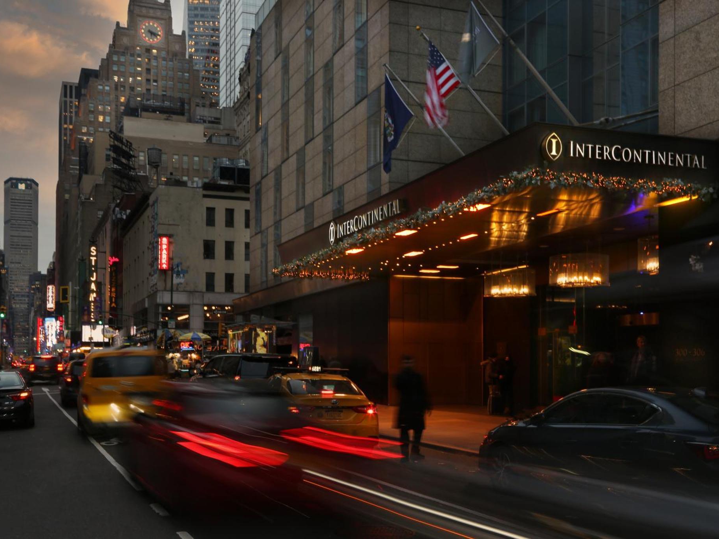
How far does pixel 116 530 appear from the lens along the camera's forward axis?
8.62m

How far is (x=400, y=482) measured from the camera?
972cm

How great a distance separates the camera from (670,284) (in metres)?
16.8

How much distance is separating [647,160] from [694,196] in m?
1.32

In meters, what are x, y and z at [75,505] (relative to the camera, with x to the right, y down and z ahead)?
(-3.64, 3.02, 10.14)

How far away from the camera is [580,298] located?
2075 cm

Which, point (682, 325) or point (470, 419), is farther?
point (470, 419)

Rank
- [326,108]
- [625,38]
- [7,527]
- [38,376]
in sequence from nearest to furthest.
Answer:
[7,527] → [625,38] → [326,108] → [38,376]

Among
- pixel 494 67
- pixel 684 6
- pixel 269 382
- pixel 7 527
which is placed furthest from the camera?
pixel 494 67

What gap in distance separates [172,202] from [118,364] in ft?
199

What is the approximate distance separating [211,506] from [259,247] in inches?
1354

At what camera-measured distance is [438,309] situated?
2748 centimetres

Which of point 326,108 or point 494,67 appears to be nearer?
point 494,67

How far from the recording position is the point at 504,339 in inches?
1002

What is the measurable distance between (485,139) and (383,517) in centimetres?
2007

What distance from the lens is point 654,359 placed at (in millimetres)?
16883

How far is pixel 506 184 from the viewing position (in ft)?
47.7

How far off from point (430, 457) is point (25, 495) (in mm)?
7099

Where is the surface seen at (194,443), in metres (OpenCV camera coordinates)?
(-1.76, 1.85, 8.42)

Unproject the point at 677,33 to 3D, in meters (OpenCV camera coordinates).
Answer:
(6.50, -4.83, 16.28)

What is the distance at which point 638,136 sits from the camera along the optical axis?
1444 centimetres

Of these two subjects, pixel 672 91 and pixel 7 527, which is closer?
pixel 7 527

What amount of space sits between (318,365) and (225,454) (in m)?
22.1
